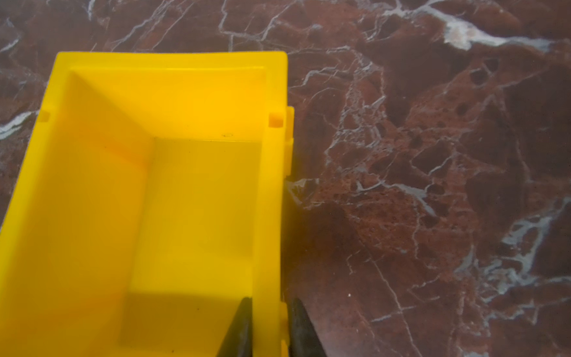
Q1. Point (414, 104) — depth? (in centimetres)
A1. 17.3 centimetres

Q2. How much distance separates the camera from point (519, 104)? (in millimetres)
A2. 164 millimetres

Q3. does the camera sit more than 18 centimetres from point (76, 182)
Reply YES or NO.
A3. NO

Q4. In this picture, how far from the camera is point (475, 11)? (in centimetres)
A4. 18.1 centimetres

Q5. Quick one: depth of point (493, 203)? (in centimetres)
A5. 15.3 centimetres

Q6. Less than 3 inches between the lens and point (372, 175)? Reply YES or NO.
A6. NO

